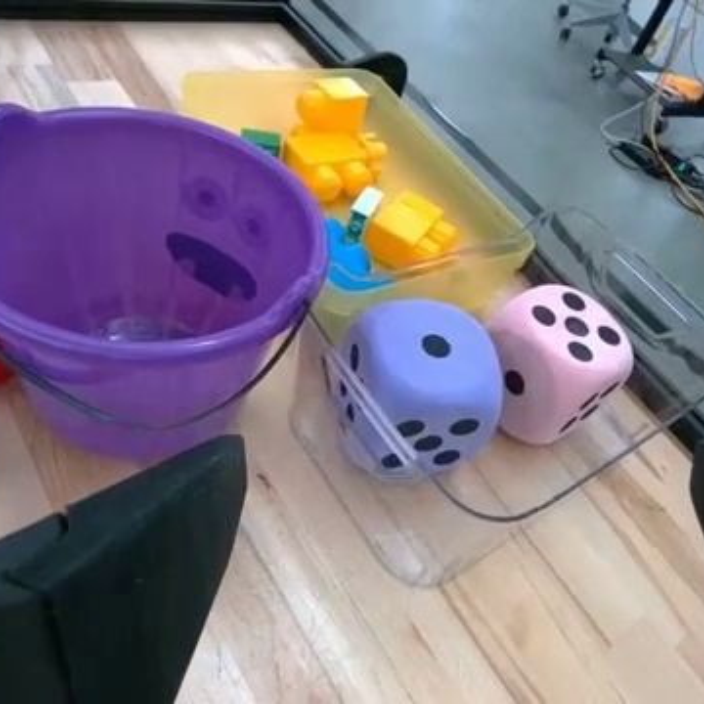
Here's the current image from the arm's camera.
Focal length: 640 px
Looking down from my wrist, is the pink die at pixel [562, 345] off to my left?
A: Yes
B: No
B
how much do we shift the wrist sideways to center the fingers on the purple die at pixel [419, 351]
7 mm left
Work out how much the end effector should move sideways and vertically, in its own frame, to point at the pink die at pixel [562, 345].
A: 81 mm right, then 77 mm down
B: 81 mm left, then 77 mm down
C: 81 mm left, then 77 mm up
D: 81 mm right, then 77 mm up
A
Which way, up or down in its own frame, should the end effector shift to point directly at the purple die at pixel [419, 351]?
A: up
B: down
B
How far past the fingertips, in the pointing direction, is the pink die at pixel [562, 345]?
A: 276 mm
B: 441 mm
A
